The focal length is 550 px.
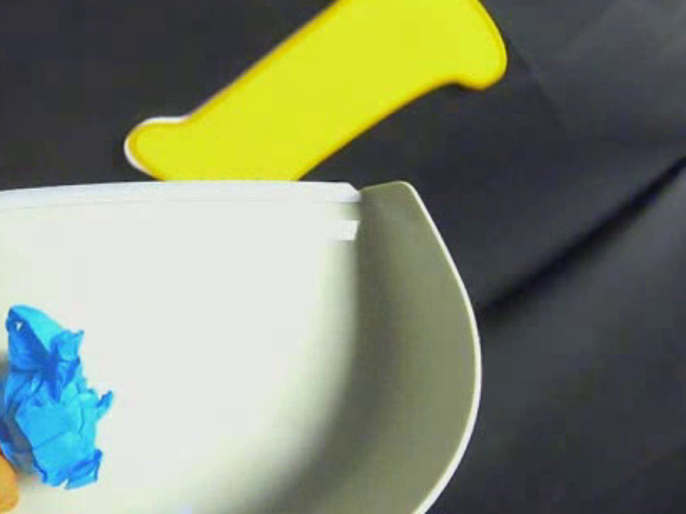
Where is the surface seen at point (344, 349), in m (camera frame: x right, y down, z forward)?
(0.001, 0.031, 0.162)

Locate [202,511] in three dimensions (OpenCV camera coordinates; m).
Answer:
(-0.033, 0.076, 0.122)

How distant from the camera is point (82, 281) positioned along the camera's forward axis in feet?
0.49

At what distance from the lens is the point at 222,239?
0.550ft

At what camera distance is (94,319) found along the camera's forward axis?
144mm

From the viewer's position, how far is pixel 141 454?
0.415 feet

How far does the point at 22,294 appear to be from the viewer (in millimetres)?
141

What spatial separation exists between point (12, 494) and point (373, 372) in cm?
11.2

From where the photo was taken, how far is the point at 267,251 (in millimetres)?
170

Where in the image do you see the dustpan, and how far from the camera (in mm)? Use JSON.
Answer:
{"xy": [224, 372], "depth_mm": 147}

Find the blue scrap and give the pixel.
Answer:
(47, 399)

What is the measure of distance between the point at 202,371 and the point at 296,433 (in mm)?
34

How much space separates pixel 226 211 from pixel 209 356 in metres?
0.06

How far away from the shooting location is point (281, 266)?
0.17m

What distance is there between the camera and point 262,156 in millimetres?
388

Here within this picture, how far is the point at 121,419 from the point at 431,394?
0.09 metres
